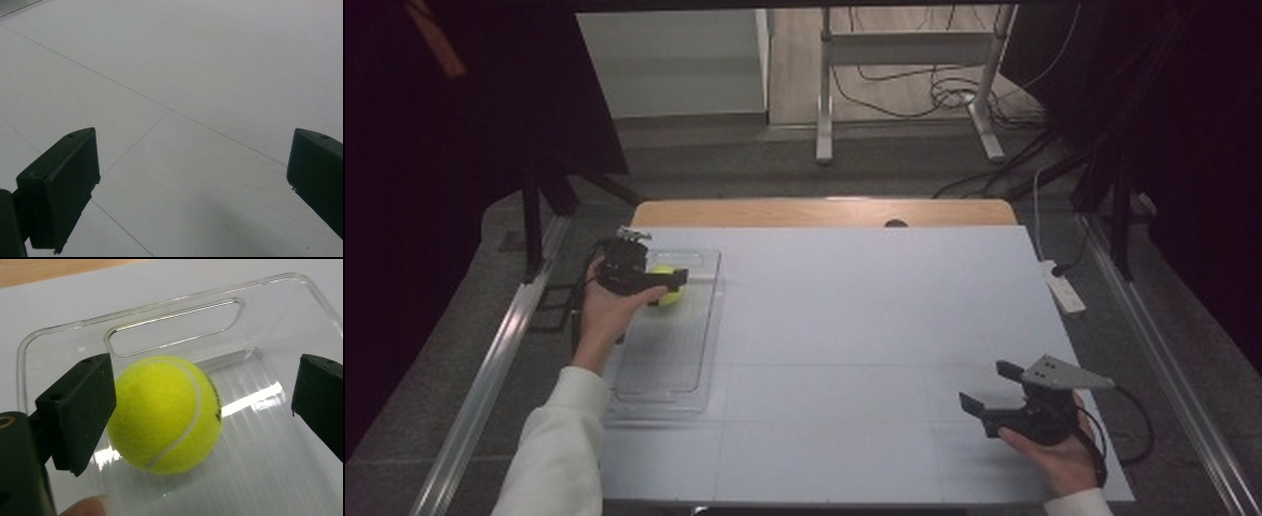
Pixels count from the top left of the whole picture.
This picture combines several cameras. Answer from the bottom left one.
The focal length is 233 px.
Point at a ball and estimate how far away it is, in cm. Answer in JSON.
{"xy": [163, 414], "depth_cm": 10.9}
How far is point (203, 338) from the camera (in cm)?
19.2
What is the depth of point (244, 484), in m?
0.15
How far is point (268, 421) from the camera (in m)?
0.17
